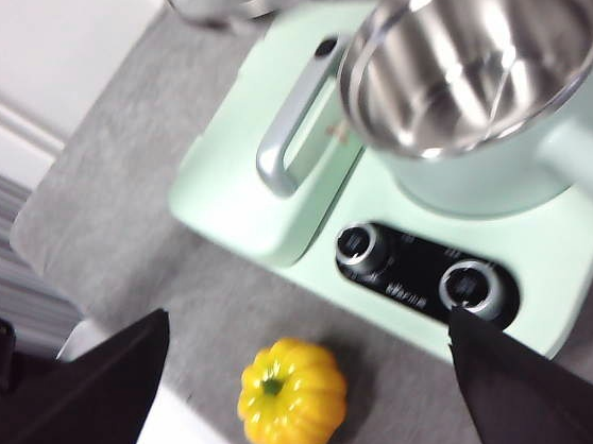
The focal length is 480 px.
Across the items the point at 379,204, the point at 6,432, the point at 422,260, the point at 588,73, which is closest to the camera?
the point at 6,432

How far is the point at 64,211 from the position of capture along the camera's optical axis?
729 mm

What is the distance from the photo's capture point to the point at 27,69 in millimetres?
1316

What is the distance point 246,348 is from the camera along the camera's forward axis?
1.449 ft

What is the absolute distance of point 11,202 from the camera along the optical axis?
1.369 m

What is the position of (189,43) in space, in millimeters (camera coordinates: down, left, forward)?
(-285, 169, 760)

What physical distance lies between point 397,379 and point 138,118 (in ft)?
1.858

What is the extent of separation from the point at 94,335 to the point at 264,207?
0.317 m

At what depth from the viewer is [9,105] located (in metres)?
1.307

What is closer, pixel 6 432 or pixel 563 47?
pixel 6 432

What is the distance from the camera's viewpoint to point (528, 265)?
28.6 centimetres

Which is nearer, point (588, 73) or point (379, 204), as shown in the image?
point (588, 73)

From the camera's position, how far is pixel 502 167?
0.850ft

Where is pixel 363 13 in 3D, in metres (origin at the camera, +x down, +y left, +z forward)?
(-0.183, -0.059, 0.414)

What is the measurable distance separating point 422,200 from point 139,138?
0.505 m

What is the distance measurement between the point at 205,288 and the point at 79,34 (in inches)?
47.27

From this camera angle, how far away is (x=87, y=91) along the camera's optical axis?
1.441m

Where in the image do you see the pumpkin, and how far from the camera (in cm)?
(290, 398), 34.1 cm
